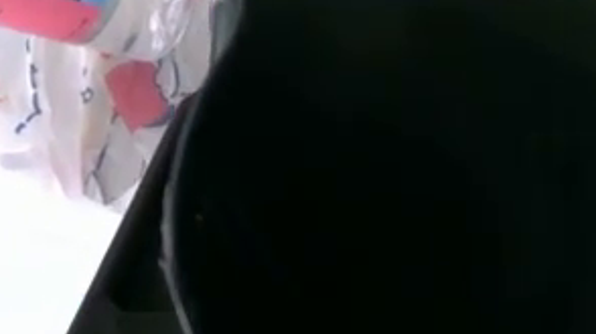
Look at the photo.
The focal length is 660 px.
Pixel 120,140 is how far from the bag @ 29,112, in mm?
~49 mm
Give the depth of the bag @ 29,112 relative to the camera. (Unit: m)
It's about 0.327 m away.
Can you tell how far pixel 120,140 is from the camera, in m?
It's 0.326 m away.
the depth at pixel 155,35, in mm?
Estimated at 305 mm.
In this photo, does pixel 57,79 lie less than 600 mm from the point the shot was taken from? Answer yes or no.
yes
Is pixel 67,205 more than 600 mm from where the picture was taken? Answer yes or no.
no
